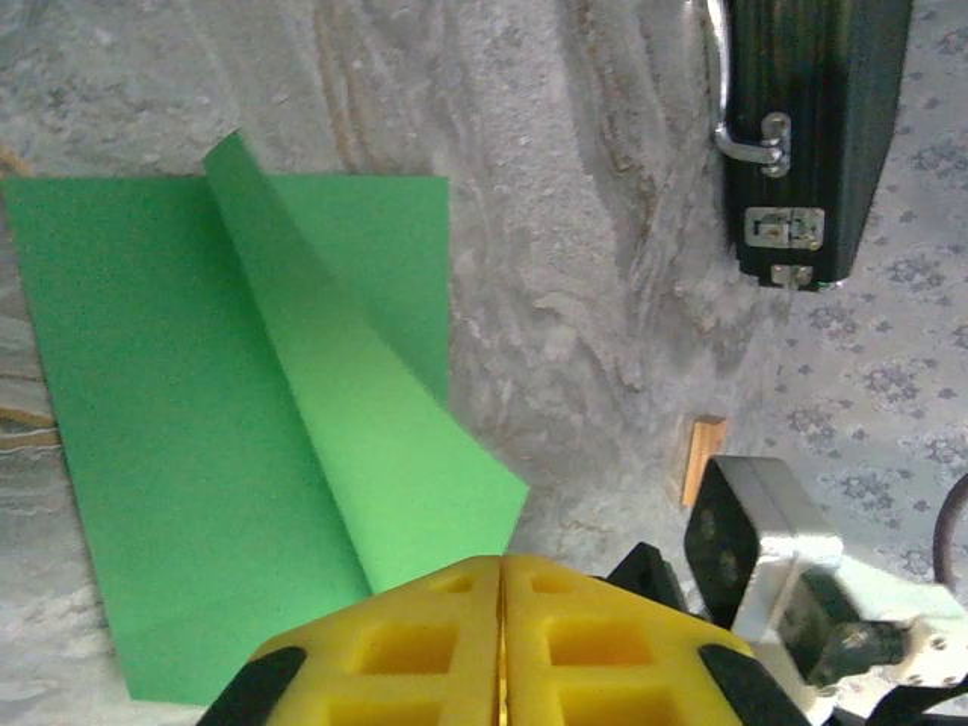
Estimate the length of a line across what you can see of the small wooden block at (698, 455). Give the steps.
Real size ≈ 5.8 cm
Edge pixels: (682, 493), (715, 416)
Apparent size = √((715 − 682)² + (493 − 416)²) = 84 px
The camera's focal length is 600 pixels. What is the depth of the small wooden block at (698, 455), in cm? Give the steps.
Depth = focal length × real size ÷ apparent size = 600 × 5.8 ÷ 84 = 41.4 cm
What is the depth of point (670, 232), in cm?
30.6
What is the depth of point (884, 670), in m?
0.148
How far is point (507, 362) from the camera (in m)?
0.208
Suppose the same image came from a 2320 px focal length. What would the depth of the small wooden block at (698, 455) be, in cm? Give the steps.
Depth = focal length × real size ÷ apparent size = 2320 × 5.8 ÷ 84 = 160.2 cm
